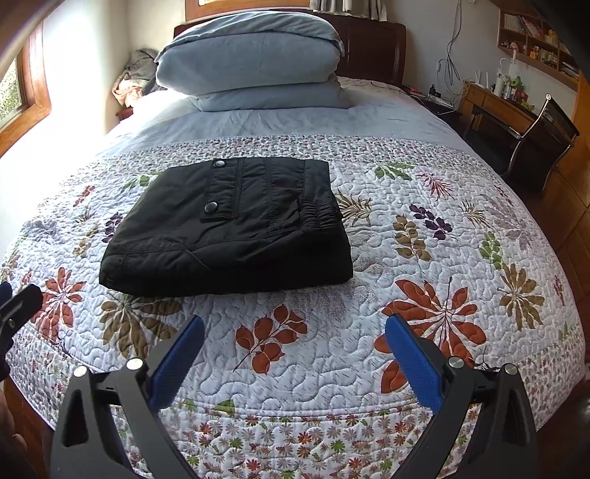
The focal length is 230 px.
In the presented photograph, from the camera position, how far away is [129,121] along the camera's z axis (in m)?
0.768

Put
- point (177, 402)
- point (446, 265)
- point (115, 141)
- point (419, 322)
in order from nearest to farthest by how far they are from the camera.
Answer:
point (177, 402), point (419, 322), point (446, 265), point (115, 141)

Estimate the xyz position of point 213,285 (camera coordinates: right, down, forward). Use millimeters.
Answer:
(-90, 37, 238)

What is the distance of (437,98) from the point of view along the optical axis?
1.263 m

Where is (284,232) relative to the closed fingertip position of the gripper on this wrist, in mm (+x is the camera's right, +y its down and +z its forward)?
(-13, -57, 115)

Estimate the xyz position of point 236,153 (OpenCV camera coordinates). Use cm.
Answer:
(-15.0, -25.1, 53.4)

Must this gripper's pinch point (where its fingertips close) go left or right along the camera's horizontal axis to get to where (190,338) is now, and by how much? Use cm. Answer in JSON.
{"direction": "left", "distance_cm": 5.1}

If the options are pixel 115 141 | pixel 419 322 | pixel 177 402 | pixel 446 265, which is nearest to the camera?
pixel 177 402

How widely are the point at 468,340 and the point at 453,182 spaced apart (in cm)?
38.7

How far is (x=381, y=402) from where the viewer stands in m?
0.185

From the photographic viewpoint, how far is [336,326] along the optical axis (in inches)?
9.56

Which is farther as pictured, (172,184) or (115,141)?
(115,141)

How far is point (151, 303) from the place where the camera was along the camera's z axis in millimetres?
260

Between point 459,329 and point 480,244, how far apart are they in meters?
0.186

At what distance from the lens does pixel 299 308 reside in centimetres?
26.0

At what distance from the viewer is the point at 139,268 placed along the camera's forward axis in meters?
0.209

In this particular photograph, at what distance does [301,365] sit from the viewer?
215 millimetres

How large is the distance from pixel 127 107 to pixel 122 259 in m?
1.863

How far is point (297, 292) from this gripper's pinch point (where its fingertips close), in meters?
0.148

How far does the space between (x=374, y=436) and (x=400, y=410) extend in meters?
0.039

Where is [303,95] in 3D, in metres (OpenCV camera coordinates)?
(0.031, -0.585, 0.707)

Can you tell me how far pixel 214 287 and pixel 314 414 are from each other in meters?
0.176

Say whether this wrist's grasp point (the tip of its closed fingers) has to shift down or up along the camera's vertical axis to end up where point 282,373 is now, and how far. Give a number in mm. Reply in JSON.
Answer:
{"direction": "down", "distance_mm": 89}

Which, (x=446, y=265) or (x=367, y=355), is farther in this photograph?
(x=446, y=265)

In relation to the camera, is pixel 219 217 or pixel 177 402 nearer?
pixel 177 402

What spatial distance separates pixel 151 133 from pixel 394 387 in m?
1.006

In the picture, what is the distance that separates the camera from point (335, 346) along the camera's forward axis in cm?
22.7
